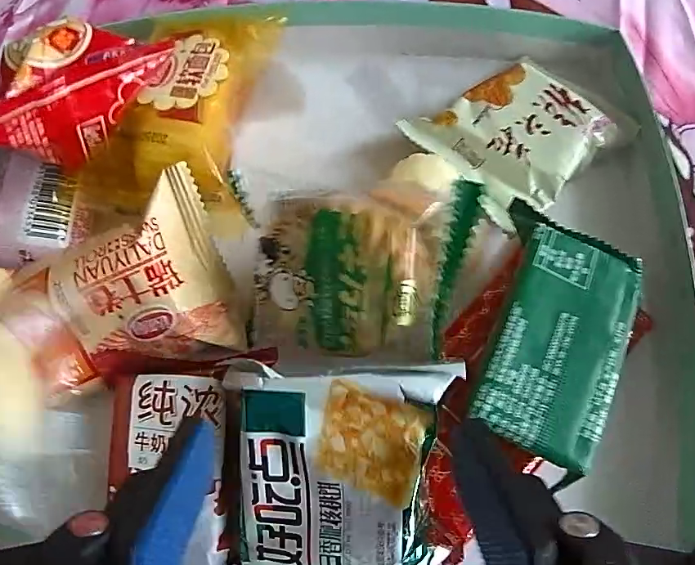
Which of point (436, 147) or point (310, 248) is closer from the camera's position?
point (310, 248)

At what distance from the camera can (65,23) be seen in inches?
5.44

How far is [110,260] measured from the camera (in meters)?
0.144

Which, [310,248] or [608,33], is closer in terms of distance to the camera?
[310,248]

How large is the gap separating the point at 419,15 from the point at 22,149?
172 mm

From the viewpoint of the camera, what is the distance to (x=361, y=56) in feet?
0.729

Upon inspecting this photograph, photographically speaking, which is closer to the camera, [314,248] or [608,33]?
[314,248]

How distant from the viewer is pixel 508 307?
0.463ft

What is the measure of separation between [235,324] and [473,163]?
0.344ft

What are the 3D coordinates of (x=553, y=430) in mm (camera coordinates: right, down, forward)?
(57, 40, 126)

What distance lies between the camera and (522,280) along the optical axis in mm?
143

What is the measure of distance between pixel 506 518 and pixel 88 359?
0.447 ft

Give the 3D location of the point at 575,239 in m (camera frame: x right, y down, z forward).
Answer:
(0.072, -0.014, 0.148)

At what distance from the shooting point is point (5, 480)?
0.397 feet

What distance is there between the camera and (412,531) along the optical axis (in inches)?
4.89

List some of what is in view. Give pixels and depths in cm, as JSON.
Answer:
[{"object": "bun", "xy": [14, 382], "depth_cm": 12.9}]

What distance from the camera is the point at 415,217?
14.2 centimetres

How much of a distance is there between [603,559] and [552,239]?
104mm
